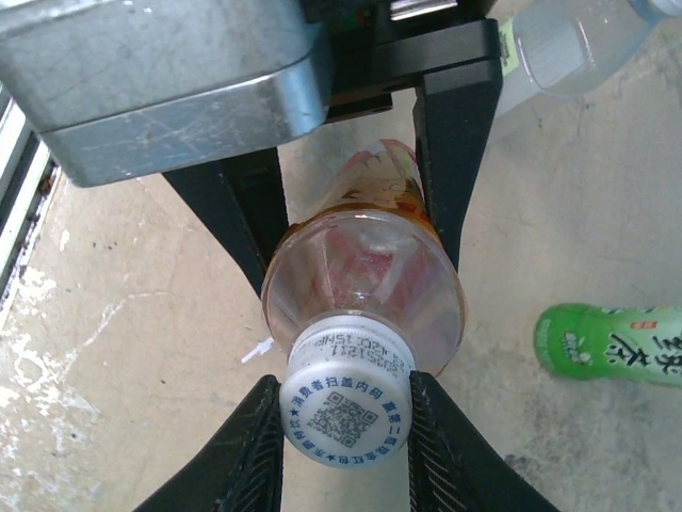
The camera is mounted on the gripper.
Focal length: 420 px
Should the photographer's focus distance for the amber bottle @ (x=362, y=272) be set nearer or farther compared with that for the tiny white plastic scrap @ (x=257, y=350)? Nearer.
Turn the image a quarter turn counterclockwise. Which of the amber bottle @ (x=362, y=272) or the tiny white plastic scrap @ (x=257, y=350) would then be further right? The tiny white plastic scrap.
In a horizontally flipped copy of this image, which side of the amber bottle @ (x=362, y=272) would the tiny white plastic scrap @ (x=257, y=350) be on, left or right? Right.
Suppose a detector swapped the horizontal pixel positions of the tiny white plastic scrap @ (x=257, y=350) and the amber bottle @ (x=362, y=272), with x growing rightward. Would the x-value it gives the amber bottle @ (x=362, y=272) be too large or too small? Too small.
